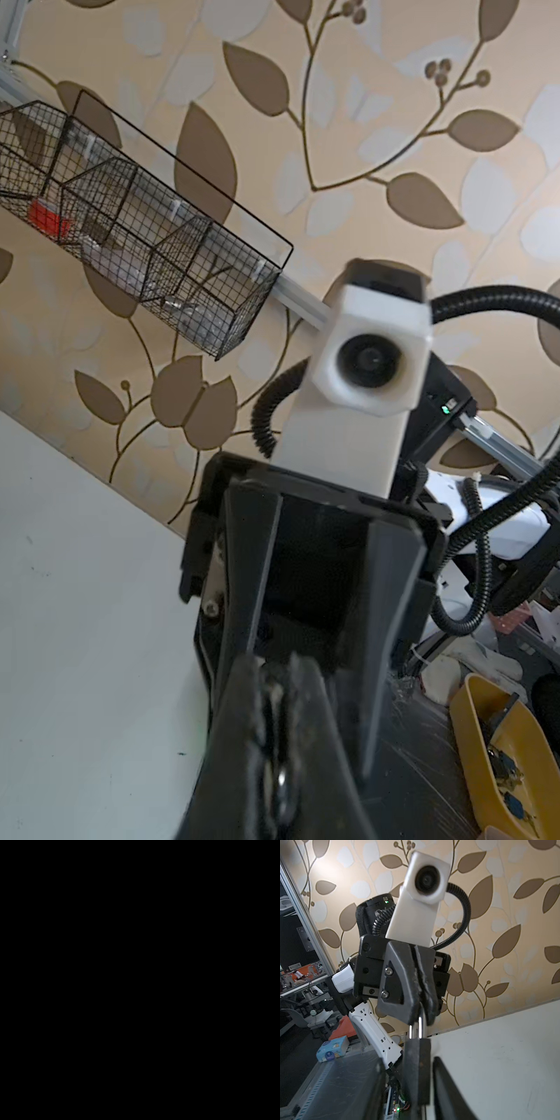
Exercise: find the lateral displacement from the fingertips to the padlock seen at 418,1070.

0.2 inches right.

